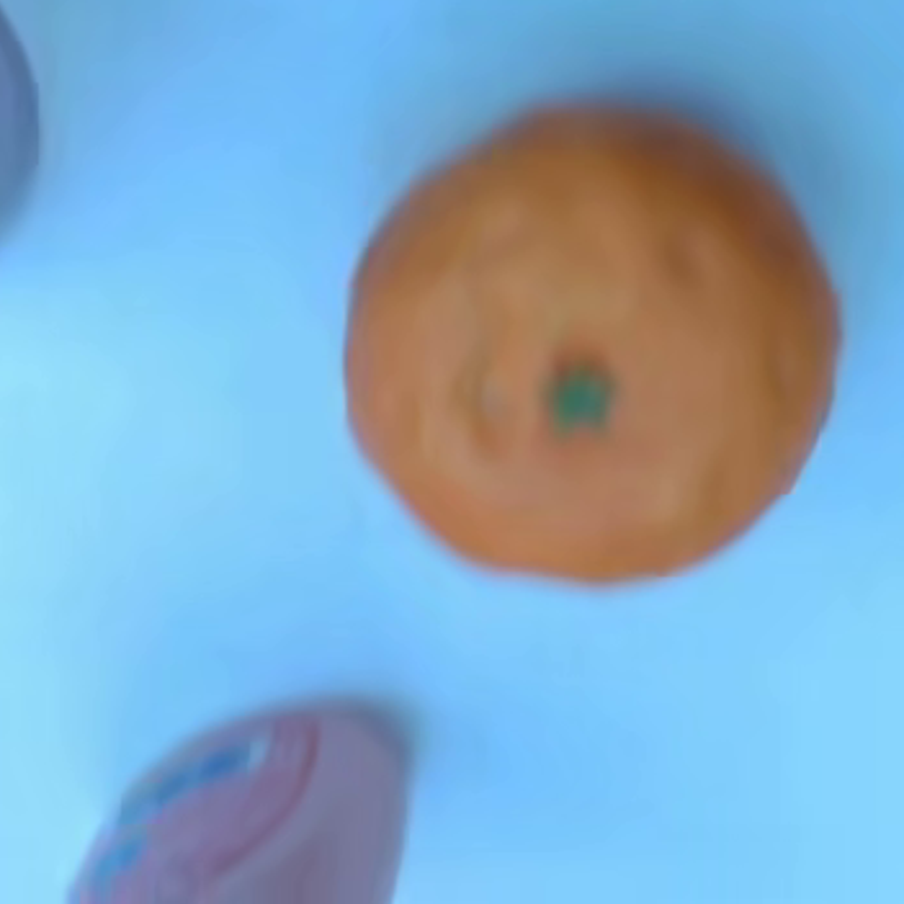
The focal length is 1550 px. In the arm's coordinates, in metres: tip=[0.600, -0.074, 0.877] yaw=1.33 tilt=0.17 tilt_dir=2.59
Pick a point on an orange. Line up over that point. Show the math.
Orange: pixel (593, 341)
Going straight down, the gripper lands at: (486, 380)
Gap right in the image ~ 0.014 m
Gap up in the image ~ 0.006 m
Image right, in the arm's axes = (cos(yaw), sin(yaw)) = (cos(1.33), sin(1.33)) = (0.238, 0.971)
Image up, in the arm's axes = (-sin(yaw), cos(yaw)) = (-0.971, 0.238)
Move = gap right * image right + gap up * image up = 0.014 * (0.238, 0.971) + 0.006 * (-0.971, 0.238) = (-0.002, 0.015) m
New position = tip + move = (0.600, -0.074) + (-0.002, 0.015) = (0.598, -0.059) m
Distance to move = sqrt((-0.002)**2 + 0.015**2) = 0.015 m
Already lined up (within 0.02 m)? 0.015 < 0.02, so yes
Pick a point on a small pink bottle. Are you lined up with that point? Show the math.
Small pink bottle: pixel (248, 804)
Going straight down, the gripper lands at: (486, 380)
Gap right in the image ~ -0.037 m
Gap up in the image ~ -0.078 m
Image right, in the arm's axes = (cos(yaw), sin(yaw)) = (cos(1.33), sin(1.33)) = (0.238, 0.971)
Image up, in the arm's axes = (-sin(yaw), cos(yaw)) = (-0.971, 0.238)
Move = gap right * image right + gap up * image up = -0.037 * (0.238, 0.971) + (-0.078) * (-0.971, 0.238) = (0.067, -0.054) m
New position = tip + move = (0.600, -0.074) + (0.067, -0.054) = (0.667, -0.128) m
Distance to move = sqrt(0.067**2 + (-0.054)**2) = 0.086 m
Lined up (within 0.02 m)? 0.086 >= 0.02, so no
